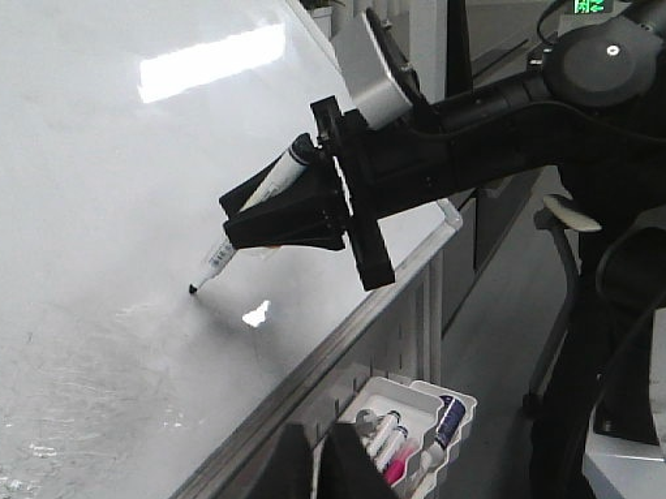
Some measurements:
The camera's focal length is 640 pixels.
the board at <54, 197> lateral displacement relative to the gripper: 6.4 inches to the left.
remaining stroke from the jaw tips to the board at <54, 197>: 12.2 inches.
